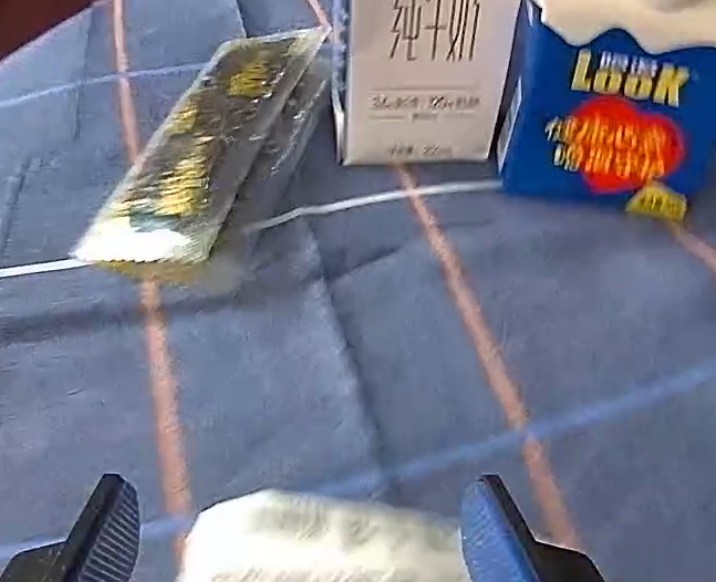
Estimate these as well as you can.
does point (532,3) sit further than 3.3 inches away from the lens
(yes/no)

yes

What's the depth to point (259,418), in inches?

Point (259,418) sits about 6.8 inches away.

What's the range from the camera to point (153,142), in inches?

That's 9.1 inches.

